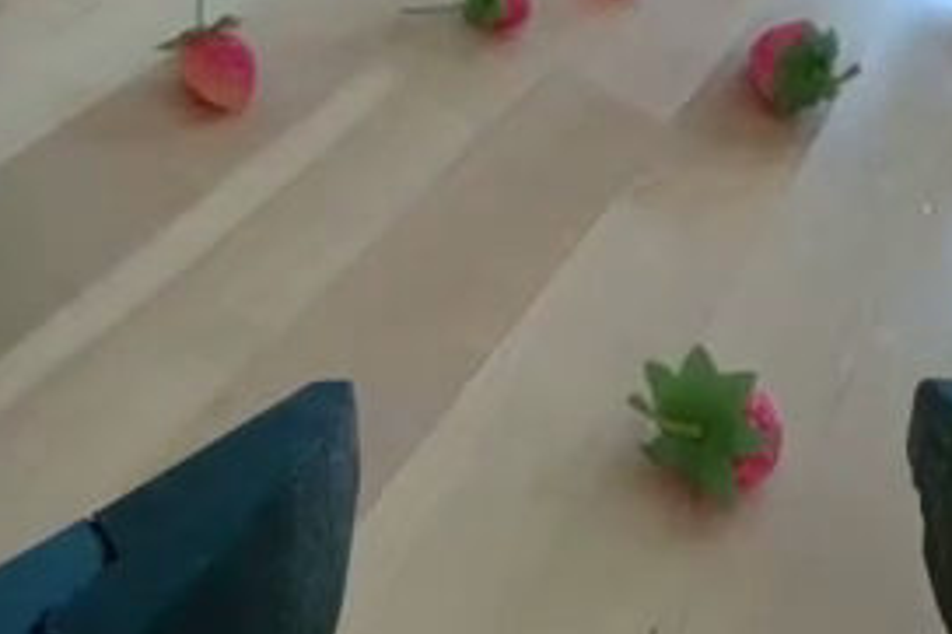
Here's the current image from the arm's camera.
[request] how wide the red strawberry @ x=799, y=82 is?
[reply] It's about 3.5 centimeters across.
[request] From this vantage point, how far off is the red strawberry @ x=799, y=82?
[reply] 43.1 centimeters from the camera.
